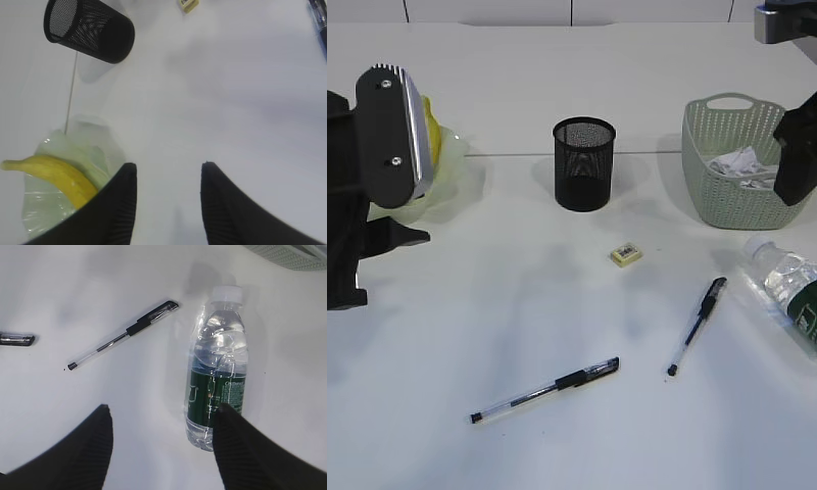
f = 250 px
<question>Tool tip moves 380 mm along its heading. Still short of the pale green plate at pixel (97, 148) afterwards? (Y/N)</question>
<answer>N</answer>
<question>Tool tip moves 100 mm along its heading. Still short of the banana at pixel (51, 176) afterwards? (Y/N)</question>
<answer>Y</answer>
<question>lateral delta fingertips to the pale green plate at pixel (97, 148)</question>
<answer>For the pale green plate at pixel (97, 148): 114 mm to the left.</answer>
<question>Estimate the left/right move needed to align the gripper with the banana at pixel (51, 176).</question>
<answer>Estimate: 184 mm to the left.</answer>
